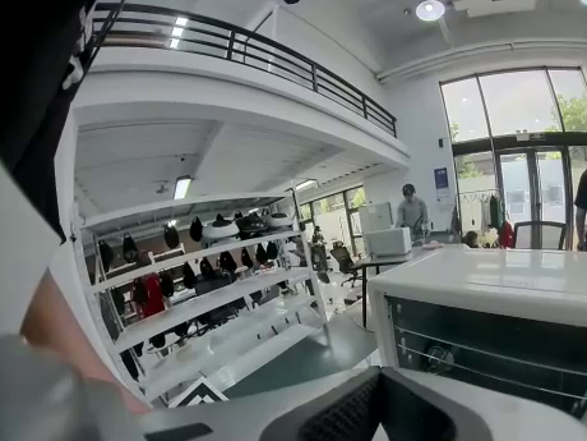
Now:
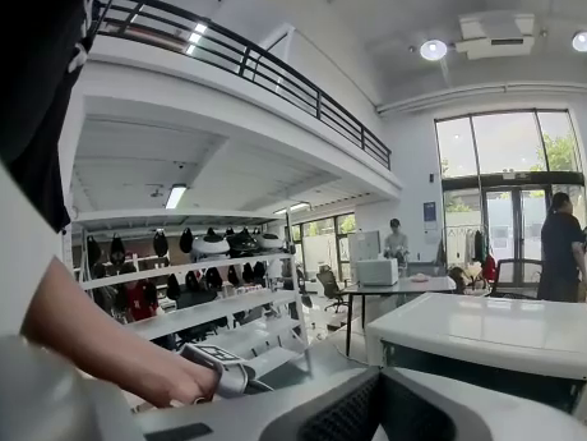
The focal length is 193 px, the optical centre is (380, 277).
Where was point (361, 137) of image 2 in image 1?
[363, 106]
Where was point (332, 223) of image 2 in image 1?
[342, 198]
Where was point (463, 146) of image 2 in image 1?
[472, 108]
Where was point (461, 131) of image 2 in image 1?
[468, 92]
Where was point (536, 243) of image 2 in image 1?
[554, 207]
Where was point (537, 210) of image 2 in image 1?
[554, 173]
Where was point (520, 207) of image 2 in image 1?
[535, 170]
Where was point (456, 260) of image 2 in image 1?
[471, 227]
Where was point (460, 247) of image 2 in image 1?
[474, 213]
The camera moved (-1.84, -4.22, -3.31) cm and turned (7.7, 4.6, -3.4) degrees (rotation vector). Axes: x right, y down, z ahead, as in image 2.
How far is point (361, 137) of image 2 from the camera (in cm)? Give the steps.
Match in image 1: (363, 106)
Lens distortion: too large to triangulate
Estimated depth ≈ 360.0 cm
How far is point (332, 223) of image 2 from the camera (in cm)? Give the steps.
Match in image 1: (342, 198)
Lens distortion: small
With the camera's turn undone = (342, 198) rotated by (-7.7, -4.6, 3.4) degrees = (332, 223)
Parallax in x = 332 - 332 = 0 px, too small to triangulate
Estimated depth ≈ 636.1 cm
